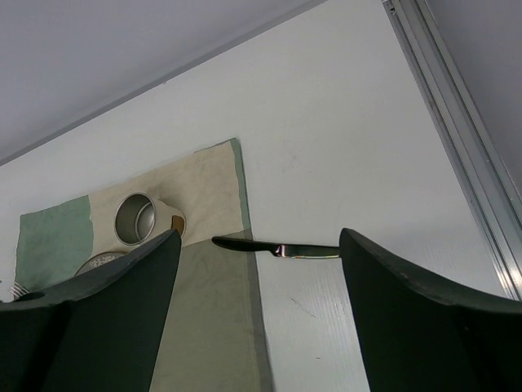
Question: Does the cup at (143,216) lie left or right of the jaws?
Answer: left

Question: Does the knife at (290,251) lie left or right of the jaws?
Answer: right

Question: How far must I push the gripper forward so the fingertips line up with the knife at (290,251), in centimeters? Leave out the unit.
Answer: 14.4

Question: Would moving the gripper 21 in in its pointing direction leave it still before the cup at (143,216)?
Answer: No.

